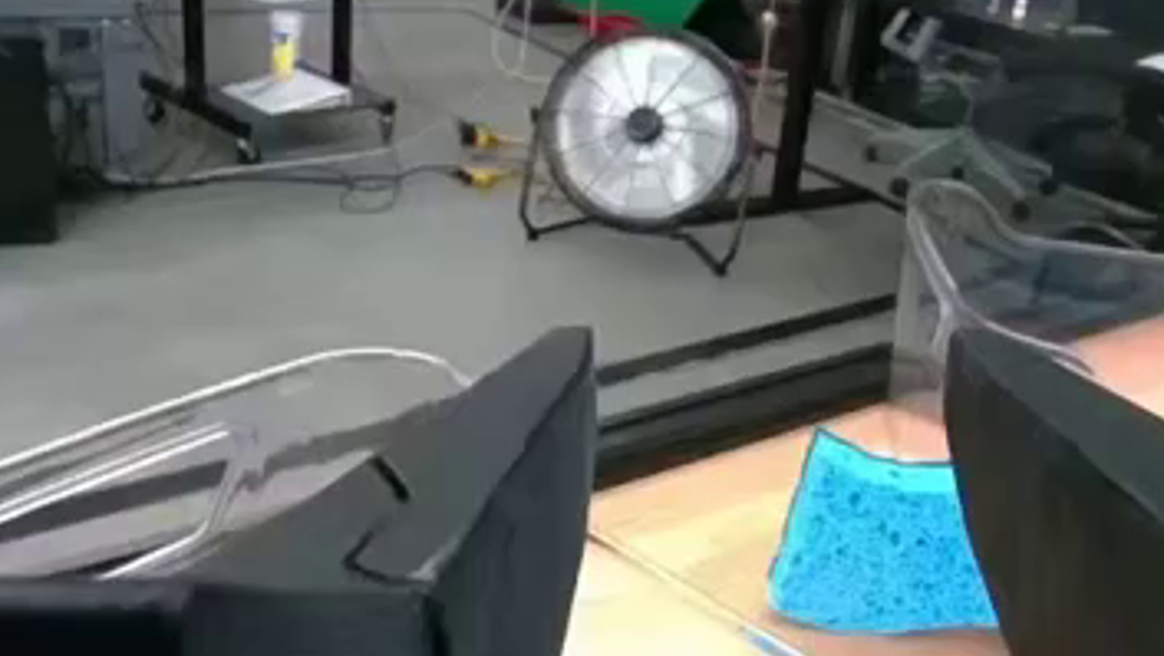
Q1. Which way should the sponge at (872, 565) slide to get farther from the centre of the photo, left or right?
A1. right

Q2. Taking horizontal pixel position as a number rising toward the right, does the sponge score higher than the round fan?
A2. yes

Q3. Imagine walking toward the camera from a point far beyond both objects along its line of sight. Which would you reach first, the round fan or the sponge?
A3. the round fan

Q4. Suppose a leash fixed at the camera lets a toy go as far as the round fan at most. Could the toy get to the sponge?
A4. yes

Q5. If detections are sorted by top-left-origin y in ascending order, which comes first, the sponge or the round fan?
A5. the round fan

